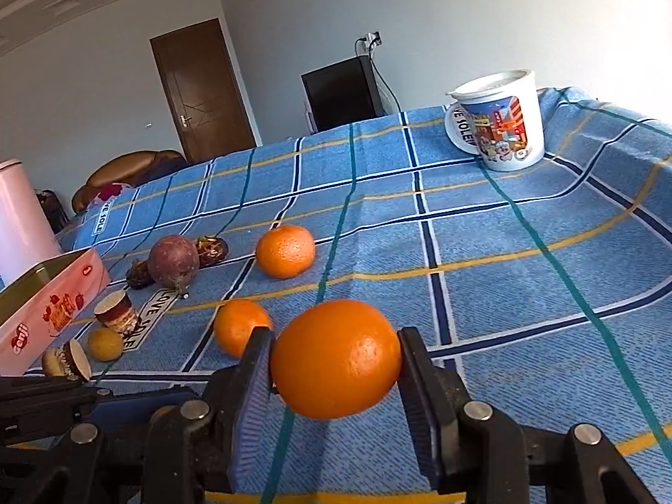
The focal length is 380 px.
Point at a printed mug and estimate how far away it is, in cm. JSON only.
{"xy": [493, 121], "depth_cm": 35.2}
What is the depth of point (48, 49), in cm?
306.9
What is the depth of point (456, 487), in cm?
6.3
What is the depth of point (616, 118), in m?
0.275
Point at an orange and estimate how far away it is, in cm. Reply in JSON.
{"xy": [336, 358], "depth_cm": 9.8}
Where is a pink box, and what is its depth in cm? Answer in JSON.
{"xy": [51, 297], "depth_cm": 30.9}
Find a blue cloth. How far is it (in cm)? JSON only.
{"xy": [634, 286], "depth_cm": 15.9}
